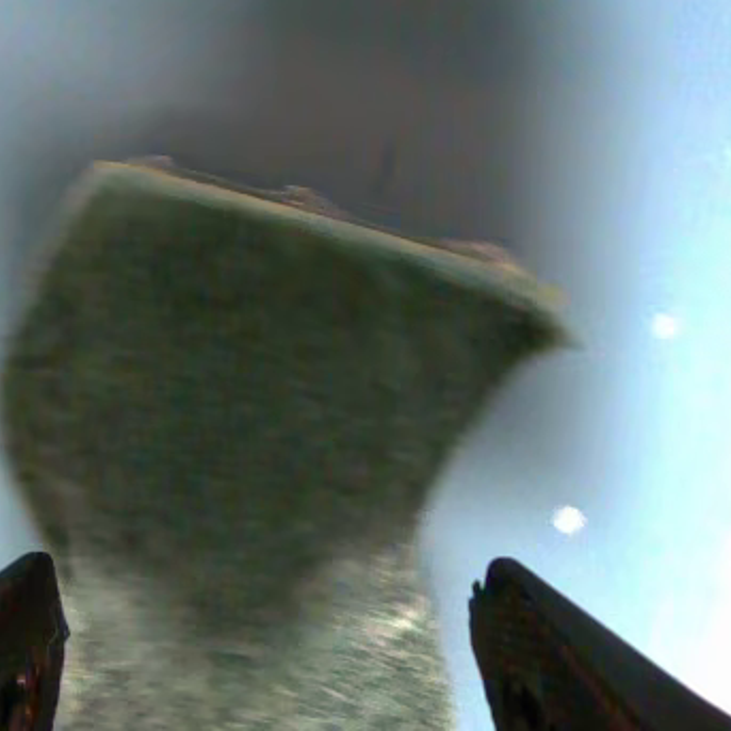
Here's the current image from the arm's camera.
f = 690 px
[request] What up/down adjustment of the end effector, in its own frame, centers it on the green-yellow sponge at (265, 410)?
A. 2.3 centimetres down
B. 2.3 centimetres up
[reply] B. 2.3 centimetres up
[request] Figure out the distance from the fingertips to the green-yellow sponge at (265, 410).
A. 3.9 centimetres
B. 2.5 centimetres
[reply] B. 2.5 centimetres
